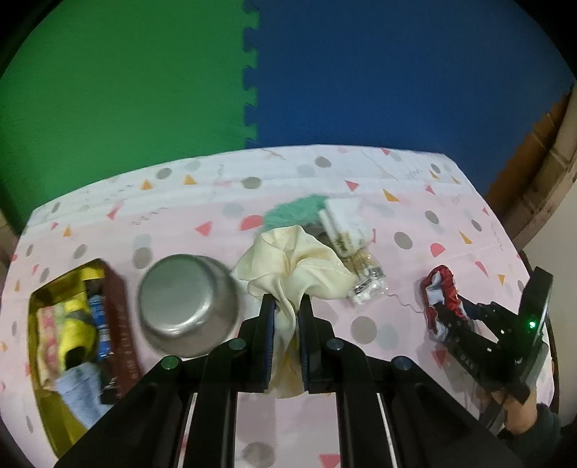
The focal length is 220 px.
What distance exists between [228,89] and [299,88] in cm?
12.5

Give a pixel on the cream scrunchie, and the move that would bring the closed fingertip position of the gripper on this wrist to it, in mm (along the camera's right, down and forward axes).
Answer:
(296,266), offset (5, -22, -6)

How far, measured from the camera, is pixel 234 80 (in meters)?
0.29

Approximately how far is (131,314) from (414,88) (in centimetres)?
63.3

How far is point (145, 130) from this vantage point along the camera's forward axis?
308 millimetres

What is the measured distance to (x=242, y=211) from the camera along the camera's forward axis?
307mm

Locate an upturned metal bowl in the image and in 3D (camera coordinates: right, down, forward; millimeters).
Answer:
[188, 302], at (-92, 54, 186)

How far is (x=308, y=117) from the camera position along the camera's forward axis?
373 millimetres

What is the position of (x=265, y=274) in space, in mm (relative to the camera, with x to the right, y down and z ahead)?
(-12, 16, 119)

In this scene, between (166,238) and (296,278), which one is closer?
(296,278)

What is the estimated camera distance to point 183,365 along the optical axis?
67 mm

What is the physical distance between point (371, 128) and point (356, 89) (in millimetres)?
102

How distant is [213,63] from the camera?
255mm

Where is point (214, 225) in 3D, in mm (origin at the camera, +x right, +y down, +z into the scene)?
(-99, -26, 289)

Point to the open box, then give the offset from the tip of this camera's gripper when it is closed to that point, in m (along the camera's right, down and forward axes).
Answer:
[123, 327], offset (-0.178, 0.055, 0.051)

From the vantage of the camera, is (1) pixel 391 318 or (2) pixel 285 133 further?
(2) pixel 285 133

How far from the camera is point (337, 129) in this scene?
40.0cm

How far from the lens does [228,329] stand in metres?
0.21

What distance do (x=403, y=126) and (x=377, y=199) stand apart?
0.24m

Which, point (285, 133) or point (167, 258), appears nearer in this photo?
point (167, 258)

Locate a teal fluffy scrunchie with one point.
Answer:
[296, 212]
